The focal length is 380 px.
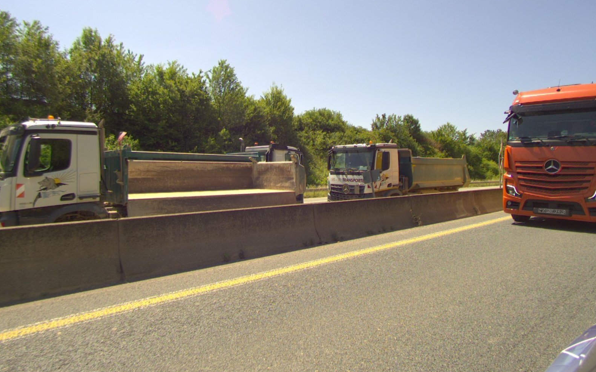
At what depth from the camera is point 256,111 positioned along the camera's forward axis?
133ft

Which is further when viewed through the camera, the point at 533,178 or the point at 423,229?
the point at 533,178

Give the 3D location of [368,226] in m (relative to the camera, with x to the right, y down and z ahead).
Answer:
(1.66, 0.91, 9.10)

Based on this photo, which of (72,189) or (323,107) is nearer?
(72,189)

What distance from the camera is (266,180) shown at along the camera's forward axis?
14.3 meters

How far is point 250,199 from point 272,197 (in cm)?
87

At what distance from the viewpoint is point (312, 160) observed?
44522 mm

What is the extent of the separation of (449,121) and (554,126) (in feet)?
218

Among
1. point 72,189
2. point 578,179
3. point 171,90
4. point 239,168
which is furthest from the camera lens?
point 171,90

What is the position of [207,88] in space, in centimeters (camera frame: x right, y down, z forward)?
(-891, -920, 3569)

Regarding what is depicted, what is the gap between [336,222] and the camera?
8427mm

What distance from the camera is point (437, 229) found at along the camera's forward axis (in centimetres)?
975

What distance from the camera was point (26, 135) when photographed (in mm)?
7626

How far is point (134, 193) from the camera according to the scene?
1101cm

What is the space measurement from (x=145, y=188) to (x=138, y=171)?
58 cm

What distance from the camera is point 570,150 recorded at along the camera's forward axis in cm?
995

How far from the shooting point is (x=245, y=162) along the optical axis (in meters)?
14.5

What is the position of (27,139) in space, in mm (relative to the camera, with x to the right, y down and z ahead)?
(-5815, -955, 7638)

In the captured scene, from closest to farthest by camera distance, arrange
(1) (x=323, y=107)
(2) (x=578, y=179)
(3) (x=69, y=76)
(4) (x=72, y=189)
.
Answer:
(4) (x=72, y=189) < (2) (x=578, y=179) < (3) (x=69, y=76) < (1) (x=323, y=107)

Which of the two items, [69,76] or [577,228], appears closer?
[577,228]

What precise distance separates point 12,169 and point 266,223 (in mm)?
5535

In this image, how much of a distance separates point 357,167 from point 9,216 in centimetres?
1099

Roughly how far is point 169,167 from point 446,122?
232 ft
